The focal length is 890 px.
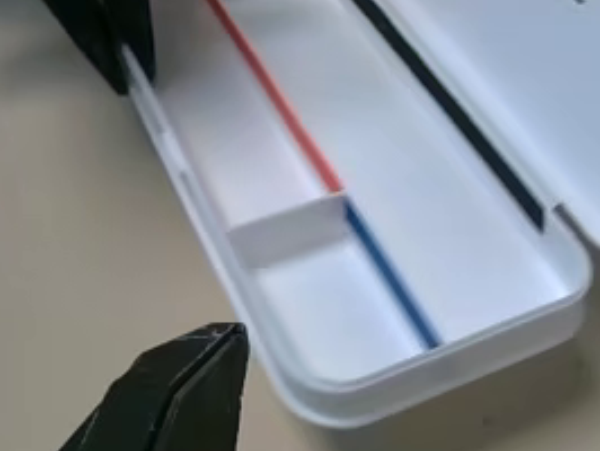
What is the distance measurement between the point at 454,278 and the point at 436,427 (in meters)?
0.048

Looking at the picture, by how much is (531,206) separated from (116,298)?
0.131 metres

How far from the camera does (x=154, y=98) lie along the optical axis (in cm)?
31.5

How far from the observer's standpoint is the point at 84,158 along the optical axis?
325 mm

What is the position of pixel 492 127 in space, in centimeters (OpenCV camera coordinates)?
(6.3, -3.2, 28.9)

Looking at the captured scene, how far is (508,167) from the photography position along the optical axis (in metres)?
0.280

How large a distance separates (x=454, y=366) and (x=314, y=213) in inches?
3.11

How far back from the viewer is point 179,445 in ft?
0.311

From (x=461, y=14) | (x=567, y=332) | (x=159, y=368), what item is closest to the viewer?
(x=159, y=368)

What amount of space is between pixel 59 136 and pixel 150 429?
0.840ft

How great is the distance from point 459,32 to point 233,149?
0.288 ft

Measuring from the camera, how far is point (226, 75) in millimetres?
346

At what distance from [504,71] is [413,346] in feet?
0.317

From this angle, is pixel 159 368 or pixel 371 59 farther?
pixel 371 59

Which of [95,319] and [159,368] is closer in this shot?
[159,368]

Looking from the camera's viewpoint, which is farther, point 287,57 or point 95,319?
point 287,57

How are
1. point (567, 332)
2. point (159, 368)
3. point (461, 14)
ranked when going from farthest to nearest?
1. point (461, 14)
2. point (567, 332)
3. point (159, 368)

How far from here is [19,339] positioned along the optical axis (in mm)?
276

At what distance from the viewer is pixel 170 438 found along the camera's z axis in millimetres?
92

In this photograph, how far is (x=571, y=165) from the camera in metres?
0.263

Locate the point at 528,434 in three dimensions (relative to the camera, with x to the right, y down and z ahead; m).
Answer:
(0.065, 0.059, 0.244)

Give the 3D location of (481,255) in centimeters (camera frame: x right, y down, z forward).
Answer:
(5.7, 1.0, 27.5)

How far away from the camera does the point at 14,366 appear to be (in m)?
0.270
